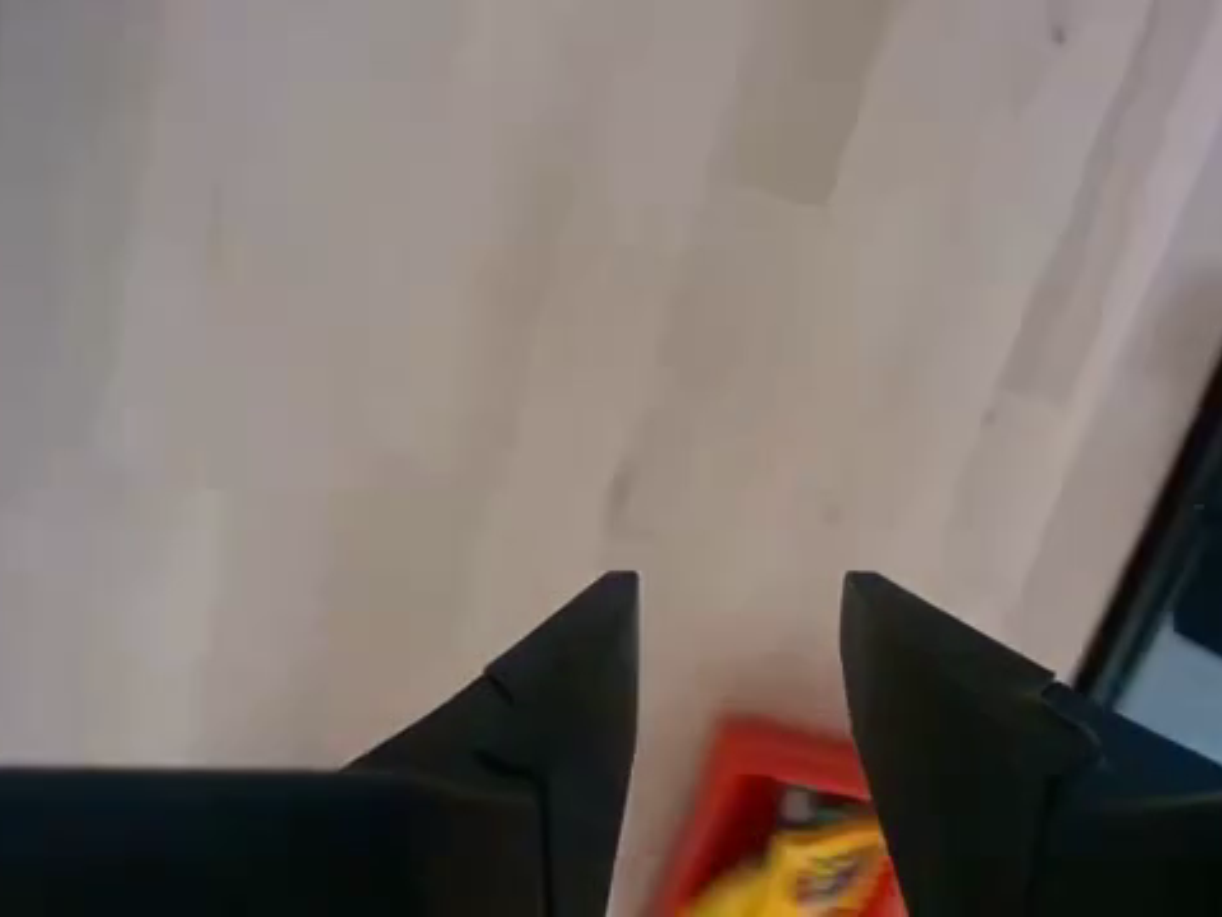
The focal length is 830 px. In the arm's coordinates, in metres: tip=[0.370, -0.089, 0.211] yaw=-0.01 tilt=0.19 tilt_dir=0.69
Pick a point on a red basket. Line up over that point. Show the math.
Red basket: pixel (765, 760)
Spot straight below the gripper: (608, 391)
Offset right in the picture ≈ 0.058 m
Offset up in the picture ≈ -0.148 m
Picture right, in the arm's axes = (cos(yaw), sin(yaw)) = (cos(-0.01), sin(-0.01)) = (1.000, -0.010)
Picture up, in the arm's axes = (-sin(yaw), cos(yaw)) = (0.010, 1.000)
Move = offset right × picture right + offset up × picture up = 0.058 × (1.000, -0.010) + (-0.148) × (0.010, 1.000) = (0.057, -0.149) m
Target = tip + move = (0.370, -0.089) + (0.057, -0.149) = (0.427, -0.238) m
Length of the move = √(0.057² + (-0.149)²) = 0.160 m
Already lined up (within 0.02 m)? 0.160 ≥ 0.02, so no
